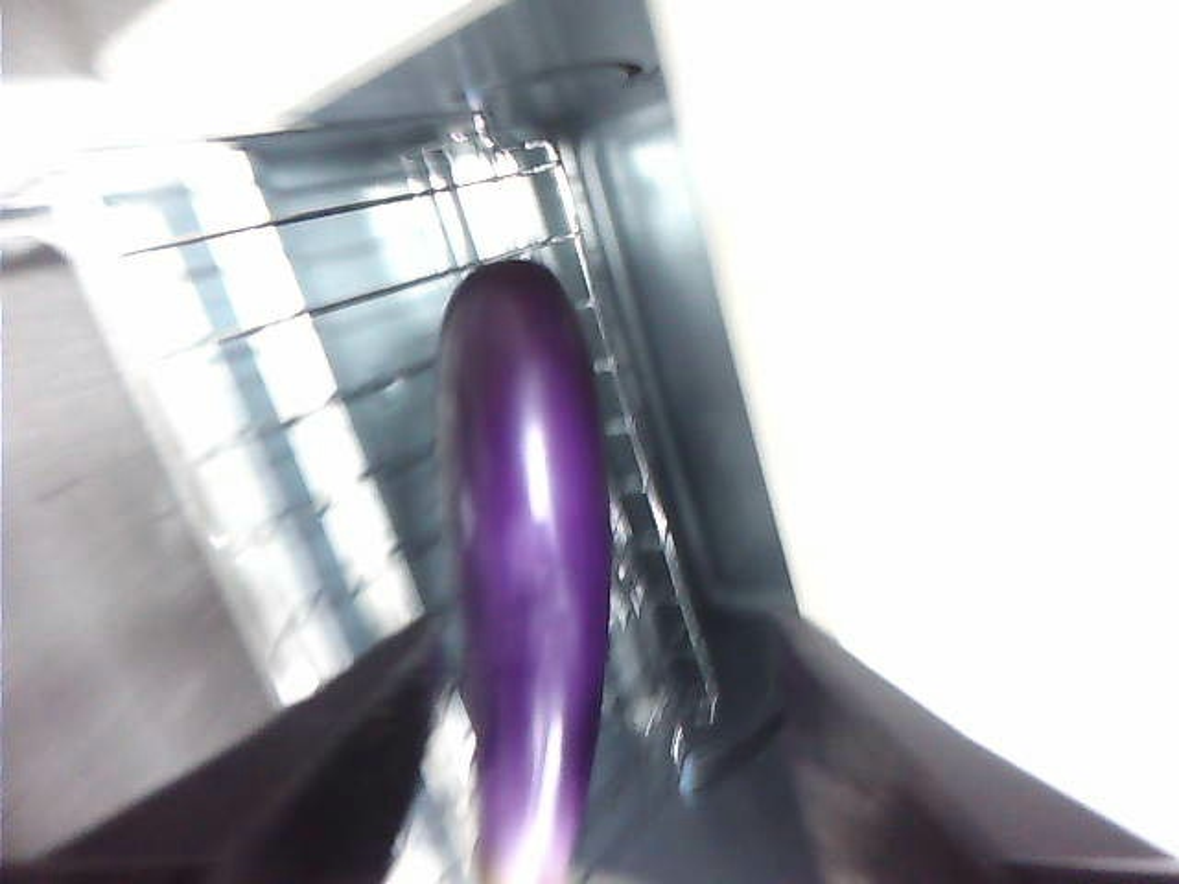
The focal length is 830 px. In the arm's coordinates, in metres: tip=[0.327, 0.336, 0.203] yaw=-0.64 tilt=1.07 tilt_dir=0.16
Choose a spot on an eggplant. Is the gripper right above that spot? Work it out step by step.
Eggplant: at (524, 551)
Where the gripper would land: (83, 664)
Offset right in the picture ≈ 0.057 m
Offset up in the picture ≈ 0.029 m
Picture right, in the arm's axes = (cos(yaw), sin(yaw)) = (cos(-0.64), sin(-0.64)) = (0.802, -0.597)
Picture up, in the arm's axes = (-sin(yaw), cos(yaw)) = (0.597, 0.802)
Move = offset right * picture right + offset up * picture up = 0.057 * (0.802, -0.597) + 0.029 * (0.597, 0.802) = (0.063, -0.011) m
Goal = tip + move = (0.327, 0.336) + (0.063, -0.011) = (0.390, 0.325) m
Length of the move = sqrt(0.063^2 + (-0.011)^2) = 0.064 m
Lined up (within 0.02 m)? 0.064 >= 0.02, so no
